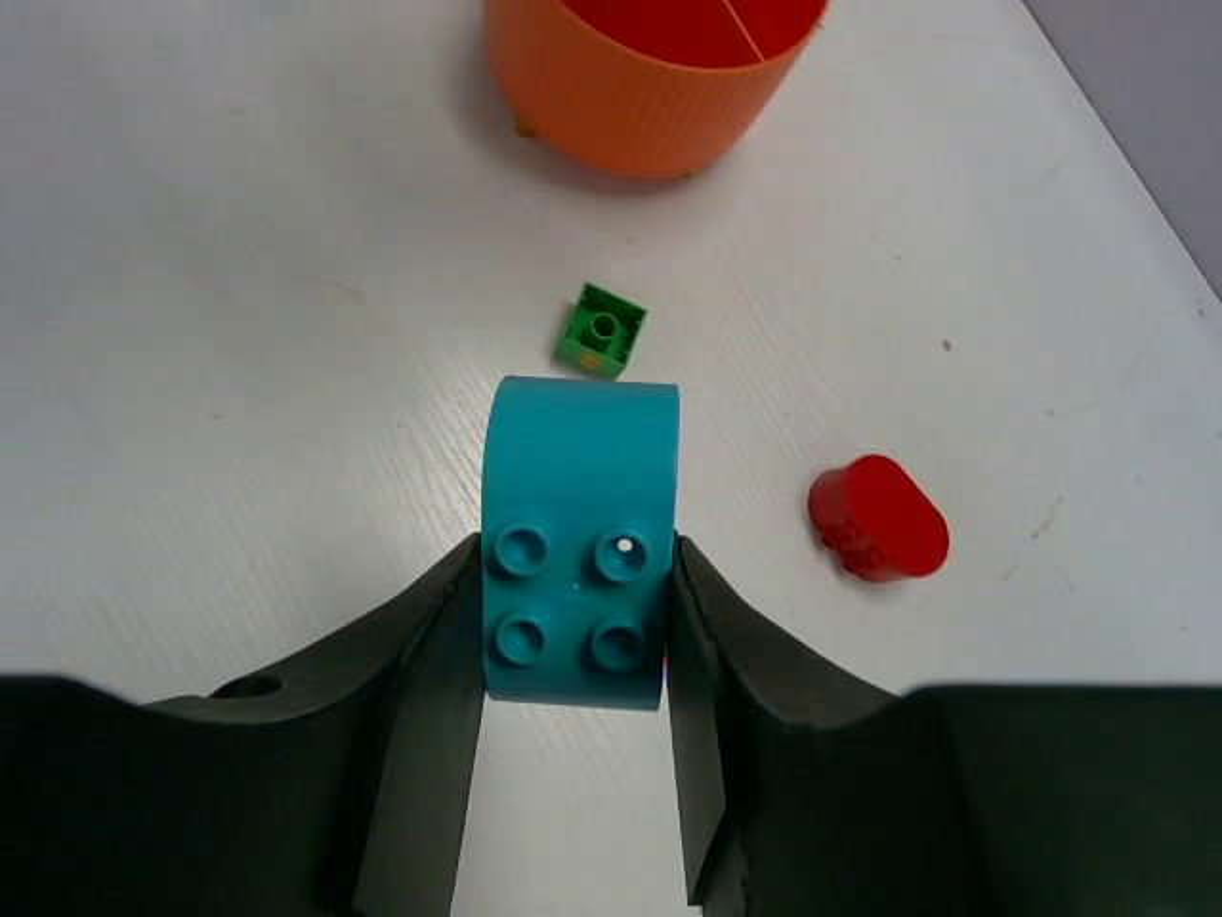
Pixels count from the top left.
1. To pick up the red rounded lego at 871,514, how wide is it across (cm)? Digits only.
6.3
2. Please report the distance between the lens and the red rounded lego at 871,514. Report lengths in cm. Digits only.
34.1
3. Need depth of the green lego at 604,323 from the camera. Report lengths in cm. Digits only.
34.1
